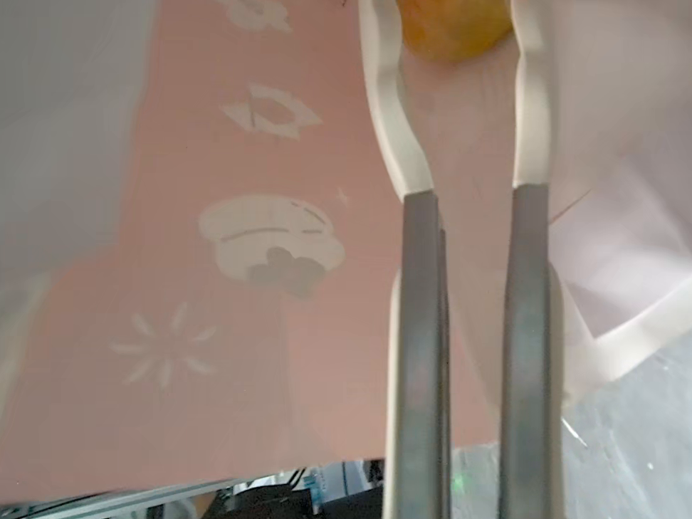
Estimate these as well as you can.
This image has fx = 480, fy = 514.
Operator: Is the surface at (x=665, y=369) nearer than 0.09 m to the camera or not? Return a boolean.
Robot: False
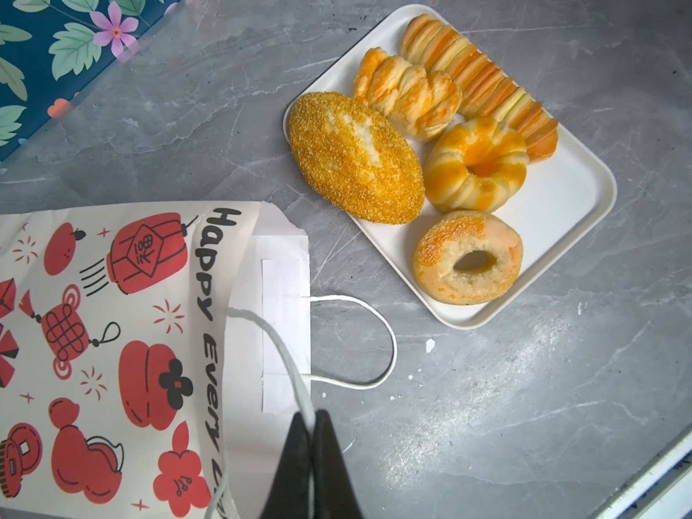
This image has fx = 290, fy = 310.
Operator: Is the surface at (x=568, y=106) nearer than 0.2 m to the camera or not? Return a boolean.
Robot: False
